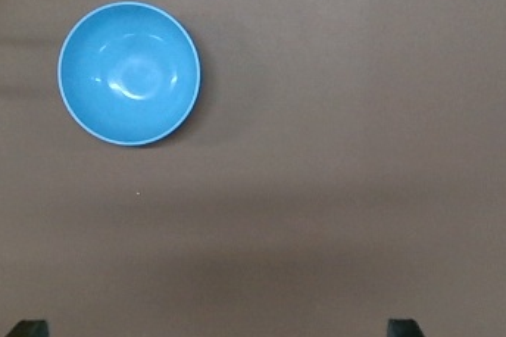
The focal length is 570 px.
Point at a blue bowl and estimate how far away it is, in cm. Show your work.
Location: (128, 59)
Edges: (128, 2), (128, 144)
Size in the image = 144 - 2 = 142 px
Real size ≈ 13.7 cm
Distance = focal length × real size / size in the image = 570 × 13.7 / 142 = 55.0 cm
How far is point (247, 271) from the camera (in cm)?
59.5
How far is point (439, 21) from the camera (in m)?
0.573
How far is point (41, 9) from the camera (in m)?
0.579
